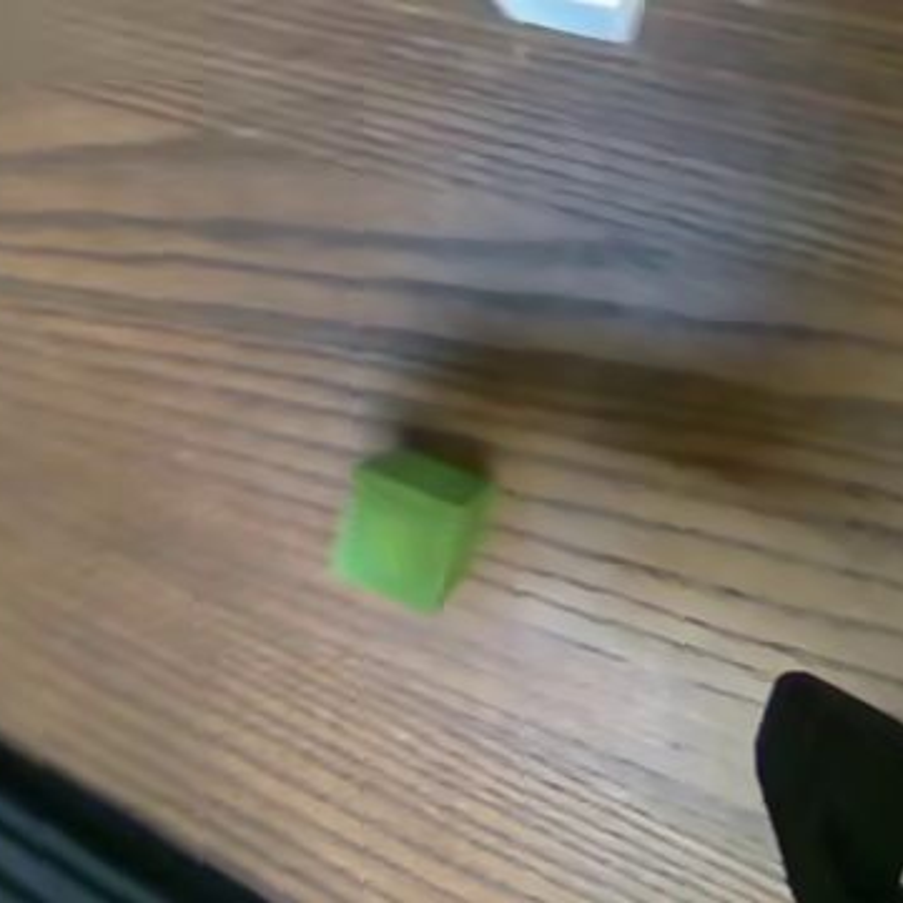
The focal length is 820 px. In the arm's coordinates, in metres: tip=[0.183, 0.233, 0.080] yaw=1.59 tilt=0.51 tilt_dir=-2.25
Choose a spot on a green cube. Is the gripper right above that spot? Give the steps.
Green cube: pixel (410, 528)
Spot straight below the gripper: (533, 527)
Error right in the picture ≈ -0.021 m
Error up in the picture ≈ 0.002 m
Picture right, in the arm's axes = (cos(yaw), sin(yaw)) = (cos(1.59), sin(1.59)) = (-0.019, 1.000)
Picture up, in the arm's axes = (-sin(yaw), cos(yaw)) = (-1.000, -0.019)
Move = error right · picture right + error up · picture up = -0.021 · (-0.019, 1.000) + 0.002 · (-1.000, -0.019) = (-0.002, -0.021) m
New position = tip + move = (0.183, 0.233) + (-0.002, -0.021) = (0.181, 0.212) m
Length of the move = √((-0.002)² + (-0.021)²) = 0.021 m
Lined up (within 0.02 m)? 0.021 ≥ 0.02, so no
